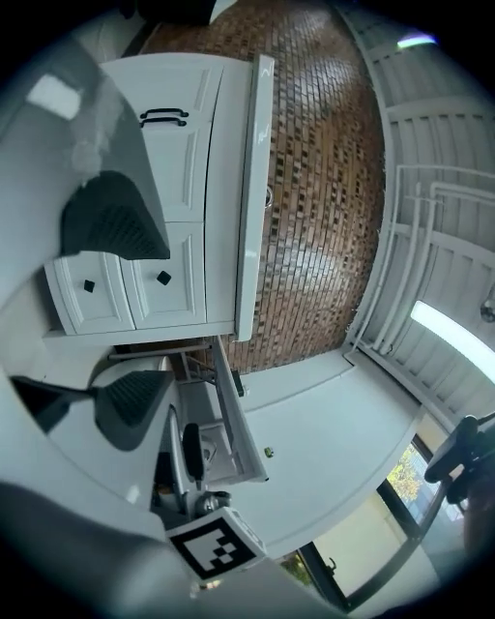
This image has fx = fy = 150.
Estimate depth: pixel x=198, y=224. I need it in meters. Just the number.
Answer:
0.320
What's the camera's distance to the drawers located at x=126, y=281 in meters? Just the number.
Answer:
0.321
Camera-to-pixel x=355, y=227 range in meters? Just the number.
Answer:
1.007
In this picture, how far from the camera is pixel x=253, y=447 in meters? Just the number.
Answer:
0.322
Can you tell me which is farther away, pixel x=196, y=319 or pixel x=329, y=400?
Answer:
pixel x=329, y=400
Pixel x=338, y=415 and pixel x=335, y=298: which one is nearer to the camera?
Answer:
pixel x=338, y=415
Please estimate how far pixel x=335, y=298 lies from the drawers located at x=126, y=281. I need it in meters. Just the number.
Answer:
1.547
